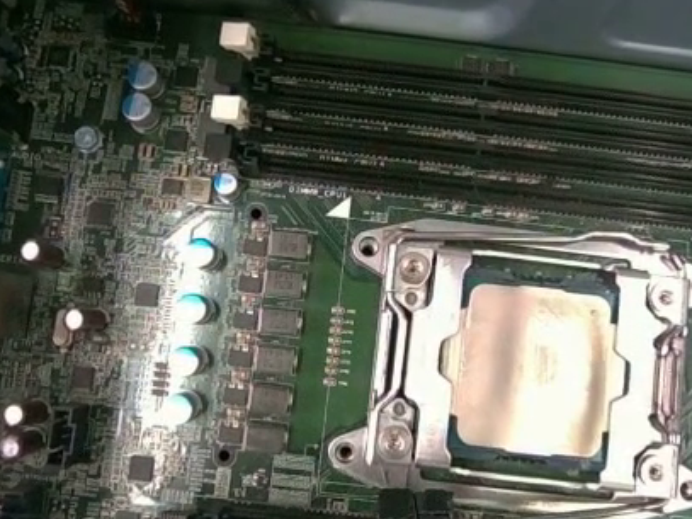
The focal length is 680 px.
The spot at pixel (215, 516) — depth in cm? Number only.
16.9
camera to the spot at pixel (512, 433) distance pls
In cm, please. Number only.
17.4
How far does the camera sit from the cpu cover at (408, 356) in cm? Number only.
17.9
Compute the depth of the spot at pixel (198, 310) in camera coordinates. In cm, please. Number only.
17.8
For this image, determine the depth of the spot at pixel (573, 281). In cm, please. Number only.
18.1
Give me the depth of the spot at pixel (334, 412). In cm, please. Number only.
18.2
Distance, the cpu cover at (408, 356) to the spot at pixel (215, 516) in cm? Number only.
6.3
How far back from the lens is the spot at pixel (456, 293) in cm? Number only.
17.9
